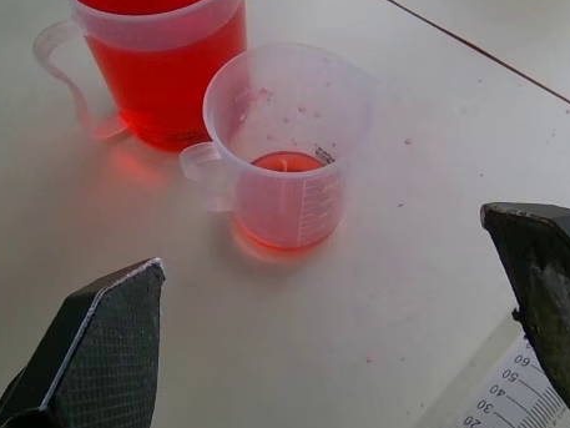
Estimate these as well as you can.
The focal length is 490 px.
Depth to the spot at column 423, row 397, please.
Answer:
Approximately 23.7 centimetres
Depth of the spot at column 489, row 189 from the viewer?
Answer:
Approximately 29.9 centimetres
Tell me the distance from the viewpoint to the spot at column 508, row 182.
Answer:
Approximately 30.2 centimetres
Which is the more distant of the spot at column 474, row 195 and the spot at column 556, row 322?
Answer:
The spot at column 474, row 195
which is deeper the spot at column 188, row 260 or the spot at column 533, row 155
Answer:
The spot at column 533, row 155
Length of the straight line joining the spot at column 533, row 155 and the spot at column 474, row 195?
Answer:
Approximately 5.4 centimetres
